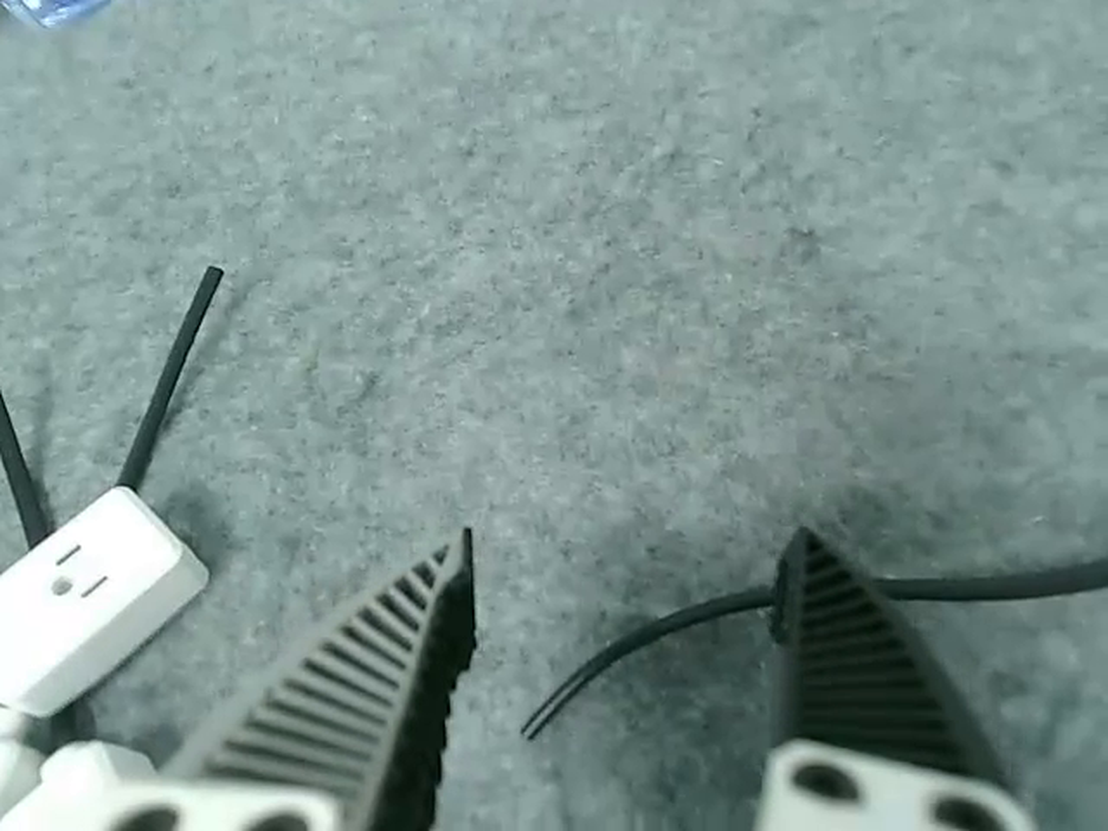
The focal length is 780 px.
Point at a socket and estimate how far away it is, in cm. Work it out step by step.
Location: (85, 592)
Edge pixels: (32, 549), (123, 661)
Size in pixels = √((123 − 32)² + (661 − 549)²) = 144 px
Physical size ≈ 3.4 cm
Distance from the camera = focal length × physical size ÷ size in pixels = 780 × 3.4 ÷ 144 = 18.4 cm
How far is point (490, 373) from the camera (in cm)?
21.6
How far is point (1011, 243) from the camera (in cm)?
20.3
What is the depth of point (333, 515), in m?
0.20
